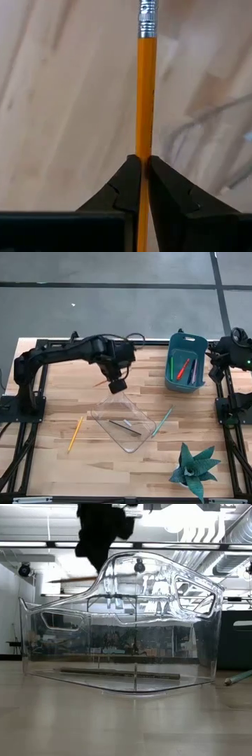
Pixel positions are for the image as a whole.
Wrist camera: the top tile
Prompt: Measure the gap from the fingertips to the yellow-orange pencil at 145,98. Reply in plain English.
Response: The distance from the fingertips to the yellow-orange pencil at 145,98 is 35 millimeters.

